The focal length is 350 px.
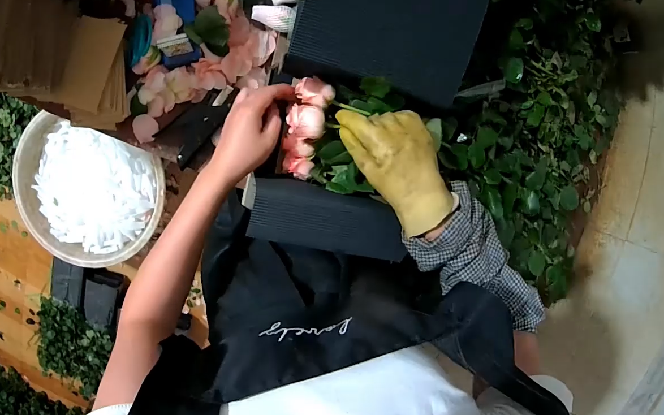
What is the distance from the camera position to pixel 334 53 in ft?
1.143

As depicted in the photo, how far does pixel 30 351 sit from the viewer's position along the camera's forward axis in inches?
49.75

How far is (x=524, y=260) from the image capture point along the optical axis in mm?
604

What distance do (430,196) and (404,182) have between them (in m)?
0.034

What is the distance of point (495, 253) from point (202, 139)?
447mm

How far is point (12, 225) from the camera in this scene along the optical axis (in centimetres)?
119.4

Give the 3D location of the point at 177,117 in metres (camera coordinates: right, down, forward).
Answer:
(-0.241, -0.142, 0.496)

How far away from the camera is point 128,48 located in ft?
1.482

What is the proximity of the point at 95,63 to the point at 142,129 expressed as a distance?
0.438ft

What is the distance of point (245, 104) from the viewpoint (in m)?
0.406

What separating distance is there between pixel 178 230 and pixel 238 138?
5.23 inches

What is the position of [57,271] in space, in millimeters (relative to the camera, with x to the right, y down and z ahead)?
(-1175, 309, 1152)

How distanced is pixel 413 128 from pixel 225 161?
22.3 centimetres

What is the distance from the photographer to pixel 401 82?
384mm

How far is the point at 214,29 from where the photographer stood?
436mm

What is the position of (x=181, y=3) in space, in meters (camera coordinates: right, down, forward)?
(-0.216, -0.313, 0.427)

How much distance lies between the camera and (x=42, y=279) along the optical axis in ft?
4.133

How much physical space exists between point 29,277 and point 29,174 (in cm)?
74.8
